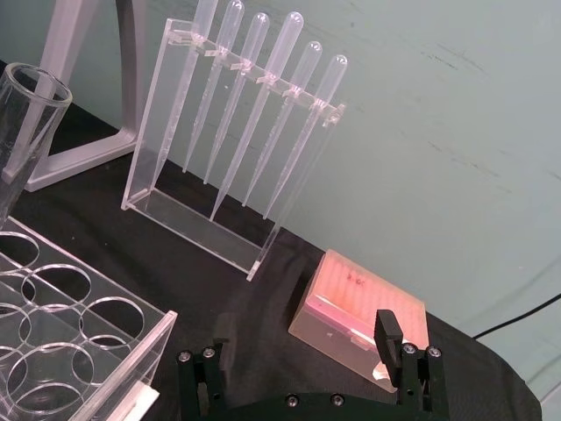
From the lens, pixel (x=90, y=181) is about 14.4 inches away.
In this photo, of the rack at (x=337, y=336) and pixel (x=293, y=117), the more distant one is pixel (x=293, y=117).
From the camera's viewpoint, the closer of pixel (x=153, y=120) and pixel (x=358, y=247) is pixel (x=153, y=120).
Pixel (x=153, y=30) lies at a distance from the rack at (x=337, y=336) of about 27.9 inches.
